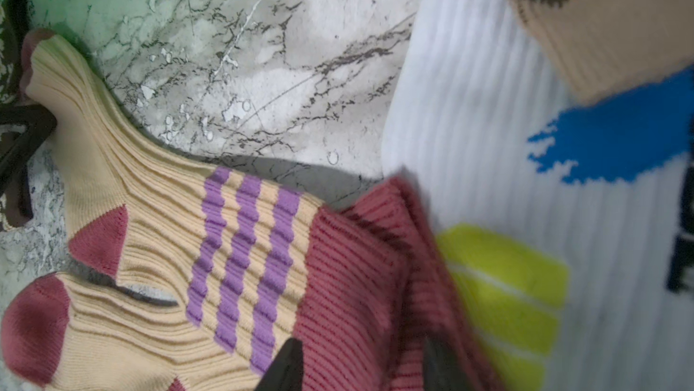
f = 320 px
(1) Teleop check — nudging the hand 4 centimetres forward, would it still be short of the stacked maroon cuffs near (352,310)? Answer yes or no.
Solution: No
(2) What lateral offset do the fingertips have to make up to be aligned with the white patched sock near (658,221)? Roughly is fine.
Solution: 7 centimetres right
